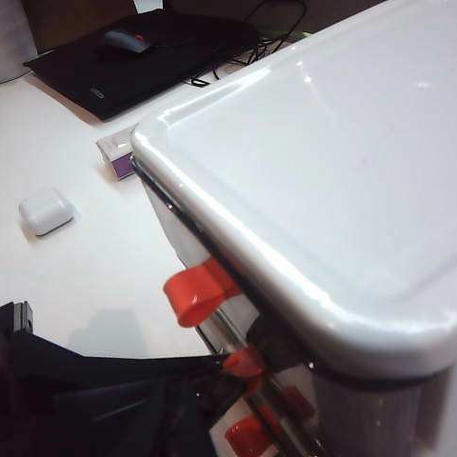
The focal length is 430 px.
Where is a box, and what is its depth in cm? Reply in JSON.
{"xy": [118, 153], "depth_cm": 43.9}
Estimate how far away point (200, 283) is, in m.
0.134
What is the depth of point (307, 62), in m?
0.173
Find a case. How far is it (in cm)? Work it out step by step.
Position in the image: (46, 210)
Opposite edges: (23, 224), (67, 199)
Size in pixels = √((67 − 23)² + (224 − 199)²) = 51 px
True size ≈ 4.6 cm
Distance from the camera = focal length × true size ÷ size in pixels = 430 × 4.6 ÷ 51 = 38.8 cm
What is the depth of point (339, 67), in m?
0.165
